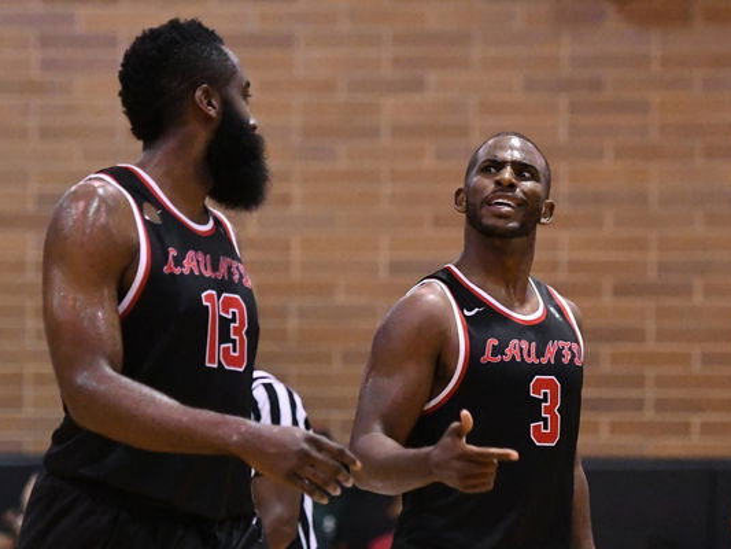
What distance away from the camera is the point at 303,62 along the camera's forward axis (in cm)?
1441

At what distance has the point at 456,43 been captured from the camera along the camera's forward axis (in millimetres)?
14351

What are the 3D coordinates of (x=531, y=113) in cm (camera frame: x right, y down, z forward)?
(81, -79, 1426)

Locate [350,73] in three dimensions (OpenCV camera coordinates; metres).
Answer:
(-0.07, -0.99, 14.38)

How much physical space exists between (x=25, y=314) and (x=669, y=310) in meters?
3.19

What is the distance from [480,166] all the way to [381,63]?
19.8 ft

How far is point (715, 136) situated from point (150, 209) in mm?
8110

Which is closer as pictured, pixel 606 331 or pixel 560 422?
pixel 560 422

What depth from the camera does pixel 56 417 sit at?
47.5ft

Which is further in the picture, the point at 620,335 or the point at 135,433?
the point at 620,335

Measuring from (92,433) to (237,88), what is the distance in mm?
1009

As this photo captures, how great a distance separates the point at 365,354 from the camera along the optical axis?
46.9 ft

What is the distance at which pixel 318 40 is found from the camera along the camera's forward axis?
14.4 metres

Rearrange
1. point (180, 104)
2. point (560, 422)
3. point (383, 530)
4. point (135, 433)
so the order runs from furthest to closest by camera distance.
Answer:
point (383, 530) > point (560, 422) > point (180, 104) > point (135, 433)

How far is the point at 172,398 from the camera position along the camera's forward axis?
609 centimetres

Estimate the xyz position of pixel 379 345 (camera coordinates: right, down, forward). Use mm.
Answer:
(37, 192, 7898)

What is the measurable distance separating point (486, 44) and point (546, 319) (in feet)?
20.0

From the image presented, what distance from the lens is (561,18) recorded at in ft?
47.0

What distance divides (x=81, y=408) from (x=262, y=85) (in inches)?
339

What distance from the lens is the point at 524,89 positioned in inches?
563

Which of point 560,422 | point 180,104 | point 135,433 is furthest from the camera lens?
point 560,422

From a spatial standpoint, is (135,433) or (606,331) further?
(606,331)

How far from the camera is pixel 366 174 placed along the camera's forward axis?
1434 cm
